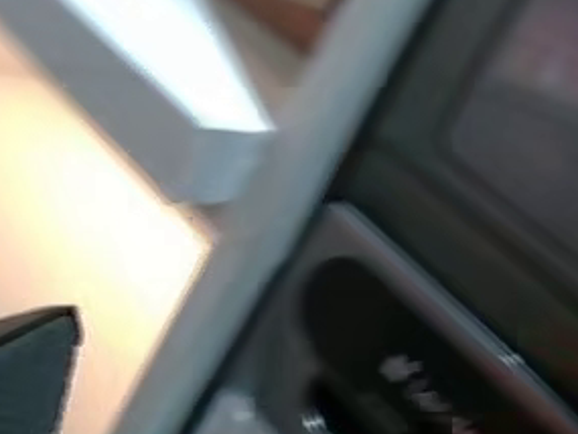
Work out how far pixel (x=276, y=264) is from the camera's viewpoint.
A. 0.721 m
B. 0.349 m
B. 0.349 m

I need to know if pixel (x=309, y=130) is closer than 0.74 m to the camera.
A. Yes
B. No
A. Yes

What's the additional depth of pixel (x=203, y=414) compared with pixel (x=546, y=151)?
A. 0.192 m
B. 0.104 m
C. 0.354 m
B. 0.104 m

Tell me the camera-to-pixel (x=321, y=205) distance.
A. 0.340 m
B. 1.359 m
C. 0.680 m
A. 0.340 m

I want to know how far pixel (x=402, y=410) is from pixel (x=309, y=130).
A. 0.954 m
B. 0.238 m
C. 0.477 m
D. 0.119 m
D. 0.119 m

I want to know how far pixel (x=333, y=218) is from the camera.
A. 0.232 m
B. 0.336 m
B. 0.336 m

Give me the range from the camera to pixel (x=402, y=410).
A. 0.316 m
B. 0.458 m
A. 0.316 m

